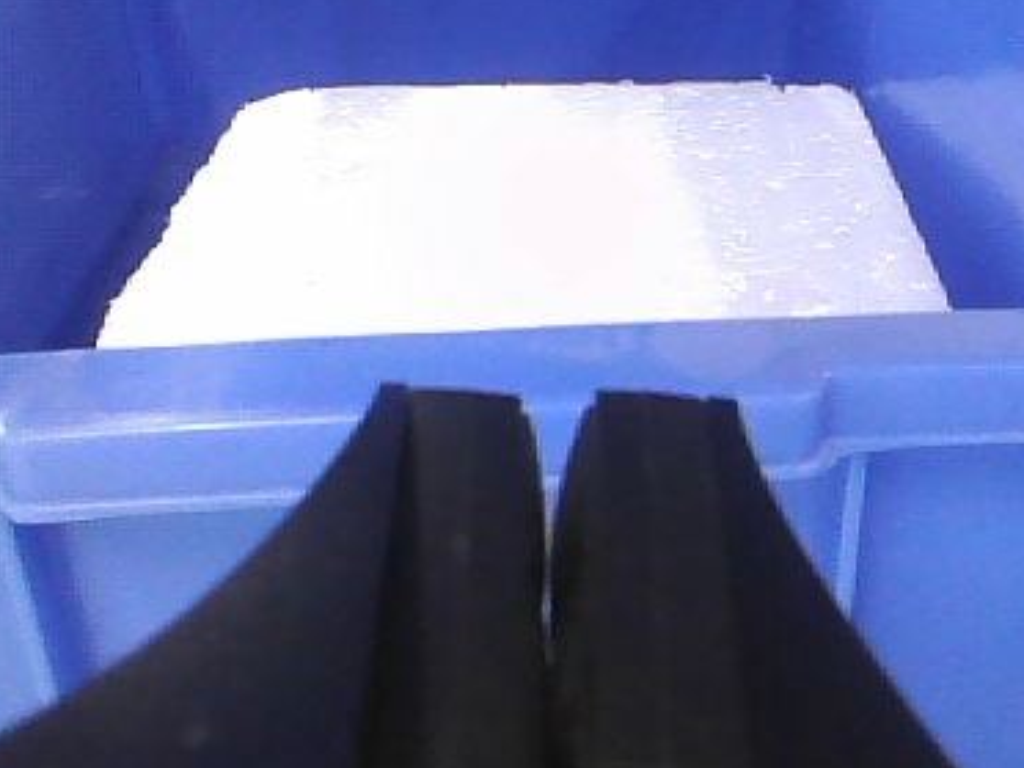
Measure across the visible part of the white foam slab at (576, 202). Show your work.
Real size ≈ 23.9 cm
Edges: (172, 220), (895, 188)
Apparent size = √((895 - 172)² + (220 - 188)²) = 724 px
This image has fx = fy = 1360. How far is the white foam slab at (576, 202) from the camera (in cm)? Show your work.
Distance = focal length × real size / apparent size = 1360 × 23.9 / 724 = 44.9 cm
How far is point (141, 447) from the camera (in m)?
0.197
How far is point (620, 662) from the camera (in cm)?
8.3
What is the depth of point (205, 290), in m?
0.408
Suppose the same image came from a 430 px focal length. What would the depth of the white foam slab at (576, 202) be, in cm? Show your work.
Distance = focal length × real size / apparent size = 430 × 23.9 / 724 = 14.2 cm
